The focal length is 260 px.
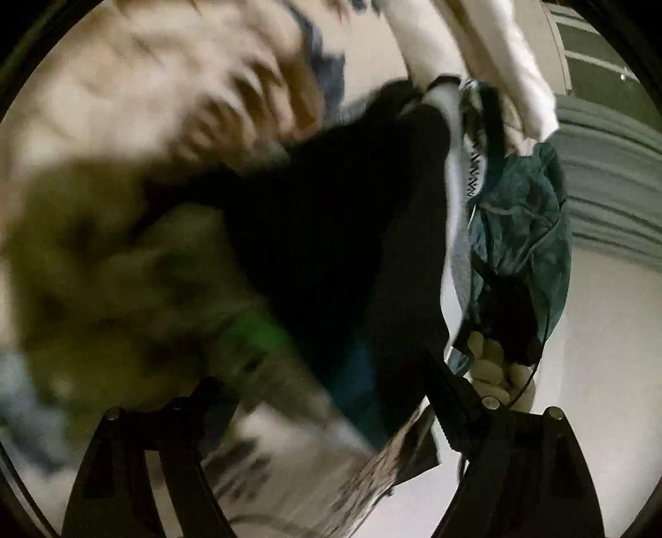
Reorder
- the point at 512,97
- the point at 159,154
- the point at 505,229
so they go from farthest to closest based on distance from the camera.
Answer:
the point at 505,229
the point at 512,97
the point at 159,154

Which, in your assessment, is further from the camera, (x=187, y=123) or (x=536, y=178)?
(x=536, y=178)

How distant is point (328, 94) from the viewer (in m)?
0.115

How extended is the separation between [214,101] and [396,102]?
6.22 inches

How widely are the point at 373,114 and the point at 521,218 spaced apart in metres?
0.620

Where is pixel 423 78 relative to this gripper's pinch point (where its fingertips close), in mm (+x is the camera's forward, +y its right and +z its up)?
(49, 91, 234)

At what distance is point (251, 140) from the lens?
9.1 cm

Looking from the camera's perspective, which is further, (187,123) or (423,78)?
(423,78)

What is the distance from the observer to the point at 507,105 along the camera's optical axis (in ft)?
0.565

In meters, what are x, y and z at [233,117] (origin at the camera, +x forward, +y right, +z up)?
(0.082, -0.040, 0.066)

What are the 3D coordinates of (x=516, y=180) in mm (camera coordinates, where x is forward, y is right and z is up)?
(476, 467, 249)

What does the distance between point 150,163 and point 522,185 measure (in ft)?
2.451

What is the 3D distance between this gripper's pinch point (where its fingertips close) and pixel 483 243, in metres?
0.491

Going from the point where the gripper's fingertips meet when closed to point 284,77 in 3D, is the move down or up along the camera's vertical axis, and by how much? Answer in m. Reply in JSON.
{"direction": "up", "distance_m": 0.132}

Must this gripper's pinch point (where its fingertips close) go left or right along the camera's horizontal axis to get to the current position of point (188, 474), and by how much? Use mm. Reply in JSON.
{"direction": "left", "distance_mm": 38}

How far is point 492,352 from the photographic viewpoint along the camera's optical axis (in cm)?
22.7

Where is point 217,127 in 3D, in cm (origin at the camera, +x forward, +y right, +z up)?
(7.9, -4.5, 5.9)

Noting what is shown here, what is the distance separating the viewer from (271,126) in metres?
0.096

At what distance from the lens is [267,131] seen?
96 millimetres

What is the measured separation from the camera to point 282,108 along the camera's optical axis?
0.097 meters

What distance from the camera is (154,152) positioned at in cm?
6.3

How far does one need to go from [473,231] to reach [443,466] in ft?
2.175

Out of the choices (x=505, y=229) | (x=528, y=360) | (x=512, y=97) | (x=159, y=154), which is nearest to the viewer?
(x=159, y=154)

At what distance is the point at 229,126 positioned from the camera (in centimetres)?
8.2

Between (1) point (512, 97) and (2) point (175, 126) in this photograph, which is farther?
(1) point (512, 97)

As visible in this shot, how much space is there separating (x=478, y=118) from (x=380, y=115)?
14.2 cm

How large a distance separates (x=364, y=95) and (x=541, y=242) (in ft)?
2.496
